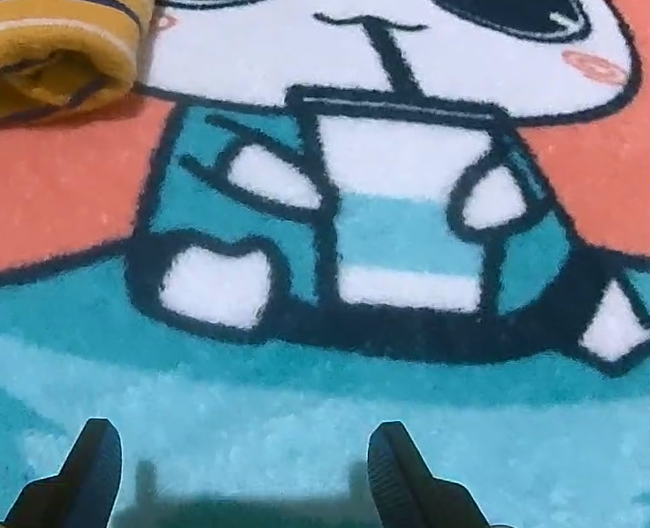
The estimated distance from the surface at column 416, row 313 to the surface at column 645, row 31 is 0.245 meters.
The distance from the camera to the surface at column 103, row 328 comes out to 0.170 meters.
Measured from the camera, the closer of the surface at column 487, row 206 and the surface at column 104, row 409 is the surface at column 104, row 409.
